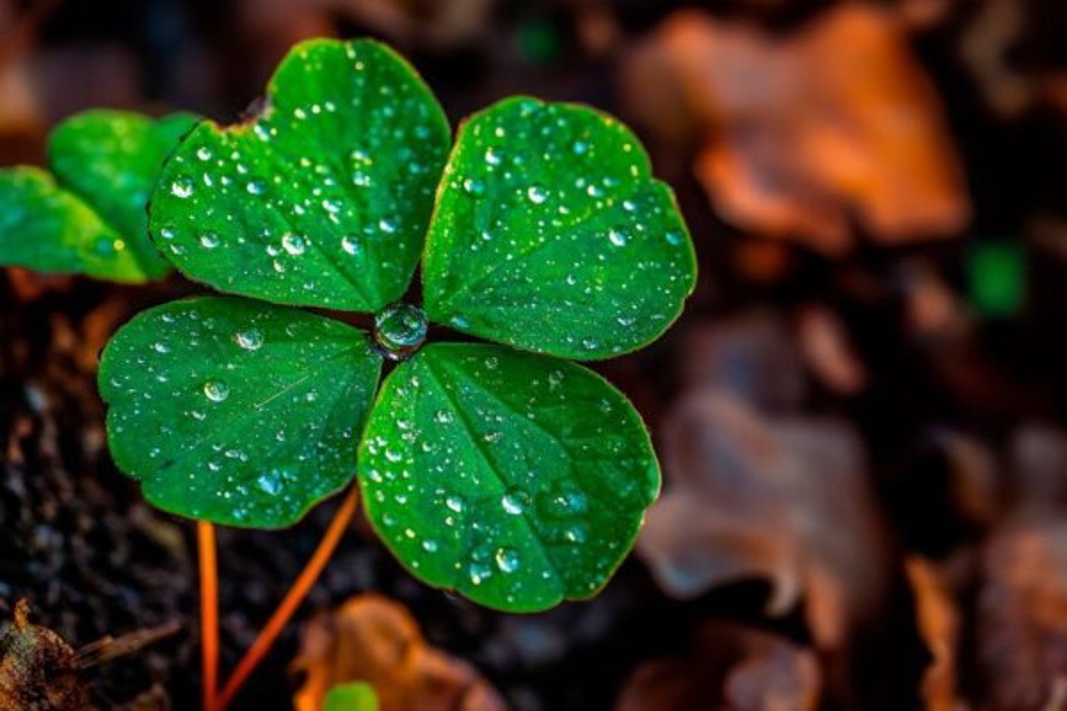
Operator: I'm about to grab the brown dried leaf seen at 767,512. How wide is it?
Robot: 2.6 cm
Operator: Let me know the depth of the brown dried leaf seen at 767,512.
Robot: 15.2 cm
